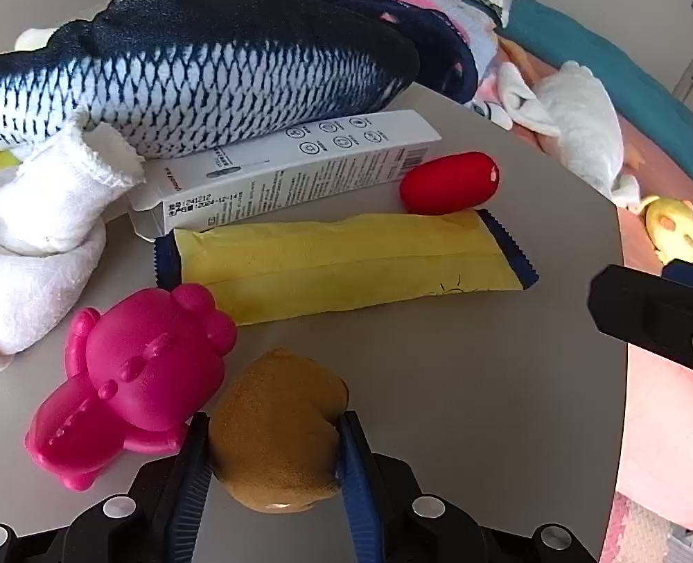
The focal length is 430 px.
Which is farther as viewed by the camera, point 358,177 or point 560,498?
point 358,177

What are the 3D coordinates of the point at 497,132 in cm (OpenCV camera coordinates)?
(11.3, -11.0, 28.7)

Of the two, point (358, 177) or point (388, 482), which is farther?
point (358, 177)

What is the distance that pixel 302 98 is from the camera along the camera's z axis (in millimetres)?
156

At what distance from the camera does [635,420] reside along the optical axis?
2.499 ft

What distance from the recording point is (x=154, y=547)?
6.0 cm

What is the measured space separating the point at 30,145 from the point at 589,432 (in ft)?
0.810

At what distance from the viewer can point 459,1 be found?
1.278 meters

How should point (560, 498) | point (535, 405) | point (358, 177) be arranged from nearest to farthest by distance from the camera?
point (560, 498), point (535, 405), point (358, 177)

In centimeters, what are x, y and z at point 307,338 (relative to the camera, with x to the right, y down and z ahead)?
(-1.4, 2.0, 15.1)

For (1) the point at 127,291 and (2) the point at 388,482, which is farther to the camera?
(1) the point at 127,291

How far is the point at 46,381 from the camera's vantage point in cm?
11.4

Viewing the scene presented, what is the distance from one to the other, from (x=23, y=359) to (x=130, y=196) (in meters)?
0.071

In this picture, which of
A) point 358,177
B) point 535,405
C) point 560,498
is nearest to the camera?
point 560,498

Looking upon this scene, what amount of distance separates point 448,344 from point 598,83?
1198 mm

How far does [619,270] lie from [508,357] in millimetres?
82

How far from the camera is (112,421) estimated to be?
3.60 inches

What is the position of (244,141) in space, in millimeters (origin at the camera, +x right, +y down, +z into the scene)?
(-39, -57, 164)

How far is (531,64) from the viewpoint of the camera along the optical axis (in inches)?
50.17

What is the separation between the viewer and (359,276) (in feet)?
0.487

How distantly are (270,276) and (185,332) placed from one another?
4.2 centimetres

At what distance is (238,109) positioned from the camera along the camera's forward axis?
139 mm
